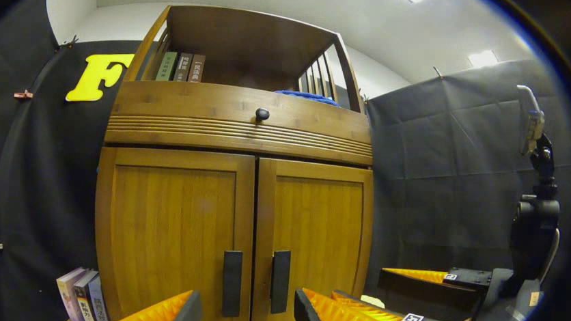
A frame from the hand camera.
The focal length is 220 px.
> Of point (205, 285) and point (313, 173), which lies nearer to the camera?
point (205, 285)
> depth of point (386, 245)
1111 millimeters.
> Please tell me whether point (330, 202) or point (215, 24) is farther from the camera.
Point (215, 24) is more distant.
